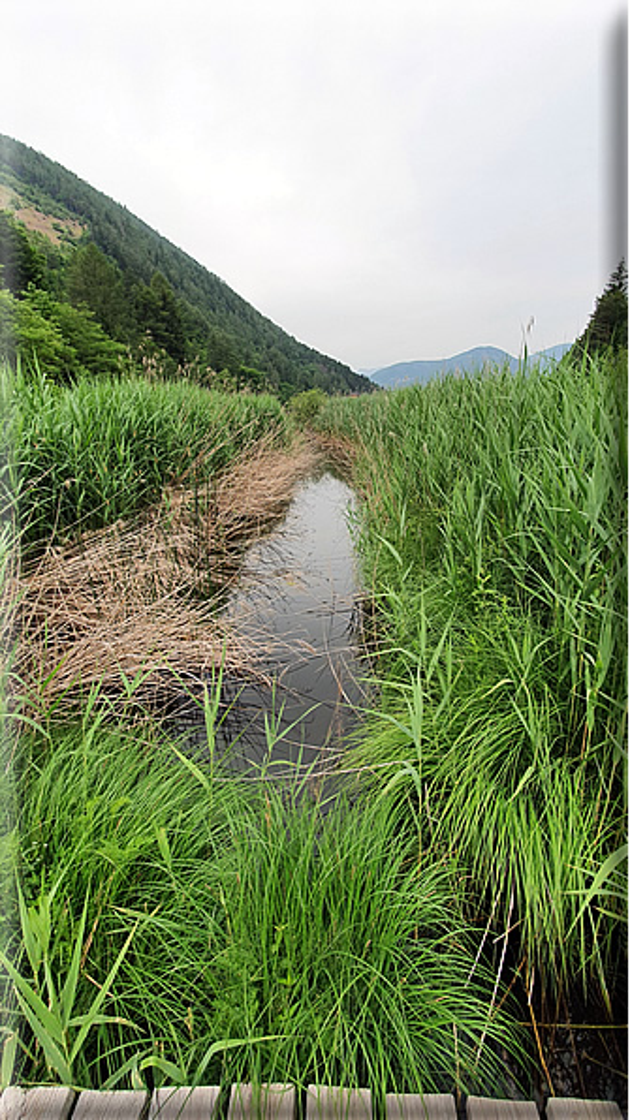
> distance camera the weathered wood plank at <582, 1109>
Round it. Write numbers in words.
four feet
